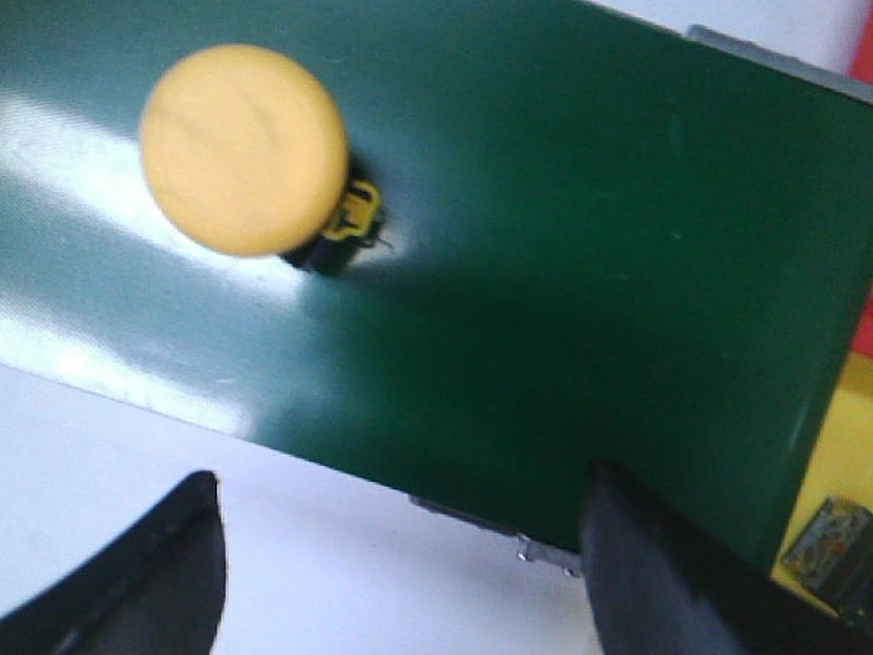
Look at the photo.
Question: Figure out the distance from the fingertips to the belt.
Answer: 11.1 centimeters

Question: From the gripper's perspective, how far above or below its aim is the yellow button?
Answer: up by 5.3 centimeters

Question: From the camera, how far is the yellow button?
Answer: 14.0 centimeters

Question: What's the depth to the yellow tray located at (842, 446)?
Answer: 28.3 centimeters

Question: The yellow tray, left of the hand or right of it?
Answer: right

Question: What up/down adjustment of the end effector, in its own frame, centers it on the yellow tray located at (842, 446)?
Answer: down by 7.3 centimeters

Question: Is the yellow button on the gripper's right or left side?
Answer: left

